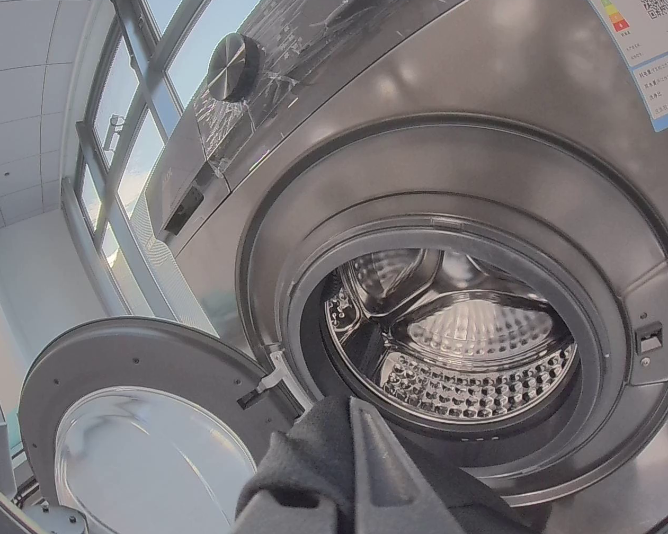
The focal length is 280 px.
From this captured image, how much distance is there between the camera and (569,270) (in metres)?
0.148

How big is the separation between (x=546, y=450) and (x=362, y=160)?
0.324 metres

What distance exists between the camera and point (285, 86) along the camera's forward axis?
182 mm

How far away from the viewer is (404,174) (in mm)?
181

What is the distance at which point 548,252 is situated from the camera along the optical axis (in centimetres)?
15.2

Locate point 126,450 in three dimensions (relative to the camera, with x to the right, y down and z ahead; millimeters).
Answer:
(-265, 238, 265)

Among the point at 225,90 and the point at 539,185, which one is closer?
the point at 539,185

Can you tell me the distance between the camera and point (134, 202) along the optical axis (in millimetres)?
2109

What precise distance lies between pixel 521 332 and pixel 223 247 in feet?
1.742

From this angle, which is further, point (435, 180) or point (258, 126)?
point (258, 126)

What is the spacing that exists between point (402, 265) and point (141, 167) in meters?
2.227

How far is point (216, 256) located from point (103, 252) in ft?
13.239

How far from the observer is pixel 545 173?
133mm

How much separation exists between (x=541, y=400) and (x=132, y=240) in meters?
3.146

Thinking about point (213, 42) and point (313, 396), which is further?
point (213, 42)

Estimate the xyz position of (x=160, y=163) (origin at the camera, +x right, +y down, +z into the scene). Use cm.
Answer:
(-23.7, -13.9, 32.5)

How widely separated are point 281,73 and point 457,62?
12.4 centimetres

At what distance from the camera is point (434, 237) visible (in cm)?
18.3

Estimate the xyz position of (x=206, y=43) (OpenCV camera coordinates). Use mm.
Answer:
(-690, -1181, 1123)

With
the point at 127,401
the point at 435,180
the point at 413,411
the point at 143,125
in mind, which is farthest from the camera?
the point at 143,125

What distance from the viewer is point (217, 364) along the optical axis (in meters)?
0.322

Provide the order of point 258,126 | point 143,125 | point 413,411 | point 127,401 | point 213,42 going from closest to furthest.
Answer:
point 258,126
point 127,401
point 413,411
point 213,42
point 143,125

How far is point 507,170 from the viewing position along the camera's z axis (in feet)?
0.477
